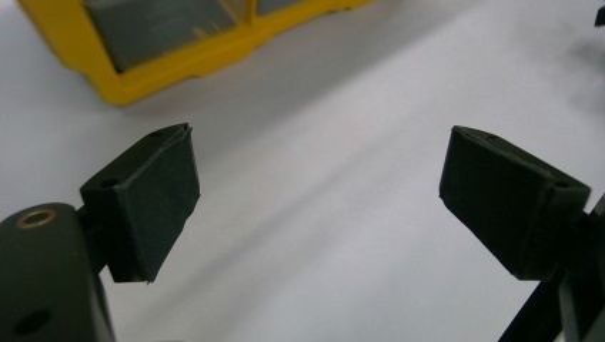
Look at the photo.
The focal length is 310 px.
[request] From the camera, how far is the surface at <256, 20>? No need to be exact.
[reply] 11 inches
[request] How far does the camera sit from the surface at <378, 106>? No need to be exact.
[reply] 12 inches
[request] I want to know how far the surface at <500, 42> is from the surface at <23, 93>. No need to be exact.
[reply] 19 inches
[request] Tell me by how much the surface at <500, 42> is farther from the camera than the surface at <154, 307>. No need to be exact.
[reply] 7 inches
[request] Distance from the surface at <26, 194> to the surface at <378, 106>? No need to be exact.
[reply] 11 inches
